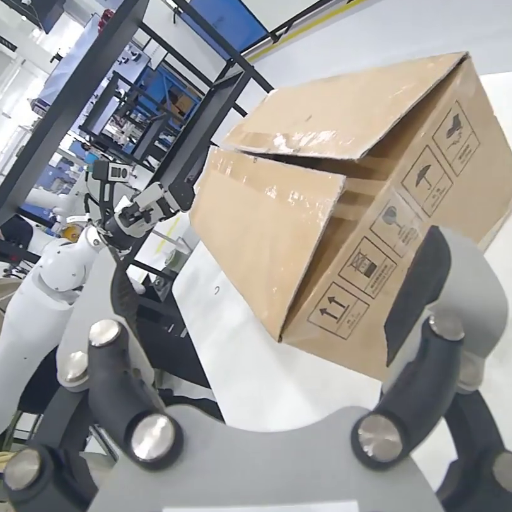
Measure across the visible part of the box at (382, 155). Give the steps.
Physical size ≈ 24.3 cm
Edges: (257, 317), (464, 52)
Size in pixels = √((464 − 257)² + (317 − 52)²) = 336 px
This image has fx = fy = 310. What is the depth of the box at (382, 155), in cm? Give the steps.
Depth = focal length × physical size / size in pixels = 310 × 24.3 / 336 = 22.4 cm
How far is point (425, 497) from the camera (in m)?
0.049
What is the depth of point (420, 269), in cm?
9.3
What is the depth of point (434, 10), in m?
1.745
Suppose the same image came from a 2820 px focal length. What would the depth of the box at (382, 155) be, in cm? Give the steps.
Depth = focal length × physical size / size in pixels = 2820 × 24.3 / 336 = 203.9 cm
